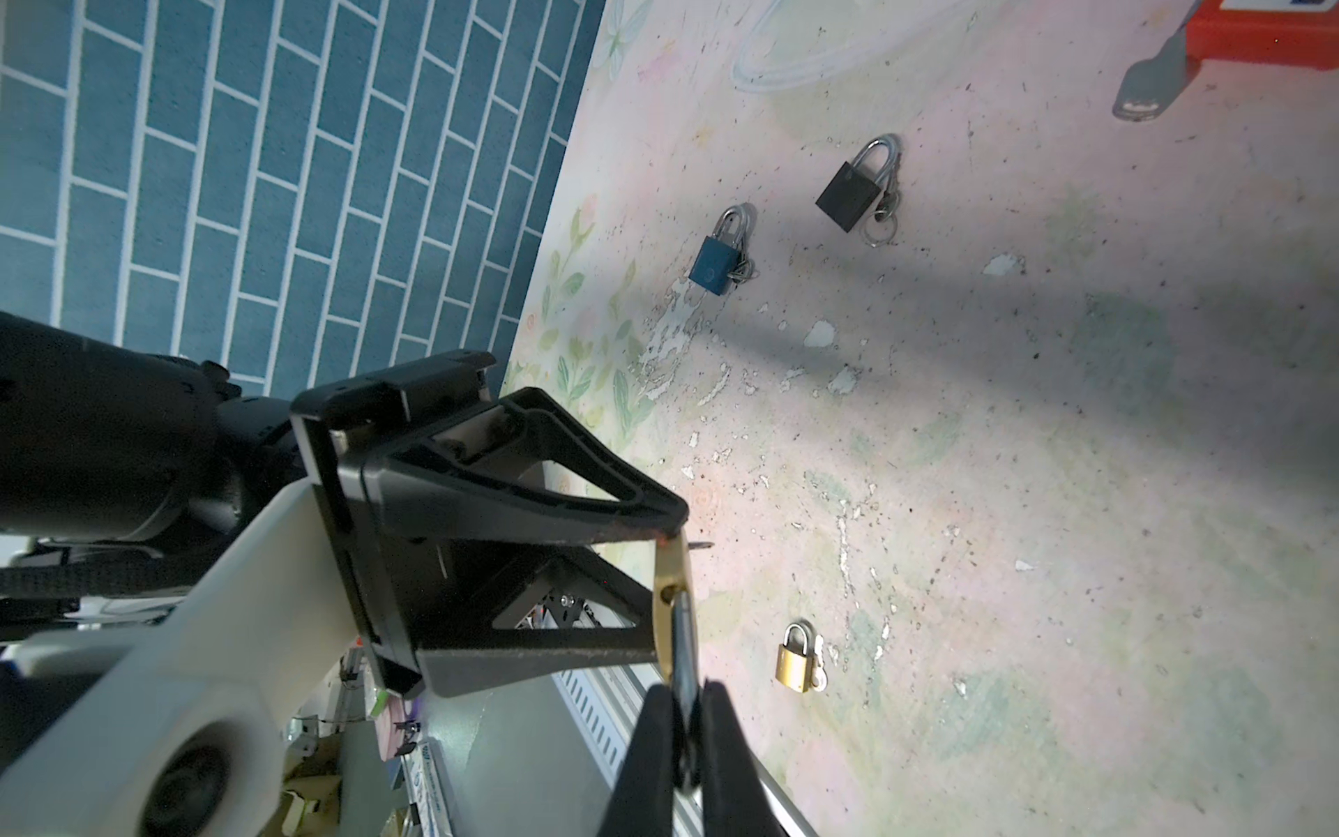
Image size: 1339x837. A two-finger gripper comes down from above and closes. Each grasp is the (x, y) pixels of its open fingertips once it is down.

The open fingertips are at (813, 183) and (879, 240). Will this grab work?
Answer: Yes

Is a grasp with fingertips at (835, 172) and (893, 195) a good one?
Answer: Yes

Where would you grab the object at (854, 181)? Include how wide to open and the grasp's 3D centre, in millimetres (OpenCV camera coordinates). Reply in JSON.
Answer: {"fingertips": [[821, 235], [909, 123]], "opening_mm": 72, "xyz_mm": [114, -150, 295]}

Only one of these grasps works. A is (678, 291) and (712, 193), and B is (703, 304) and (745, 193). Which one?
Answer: B

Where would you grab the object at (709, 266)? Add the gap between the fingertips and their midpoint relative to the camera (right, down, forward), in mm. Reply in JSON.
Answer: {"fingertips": [[697, 244], [755, 261]], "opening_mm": 72, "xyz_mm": [35, -138, 376]}

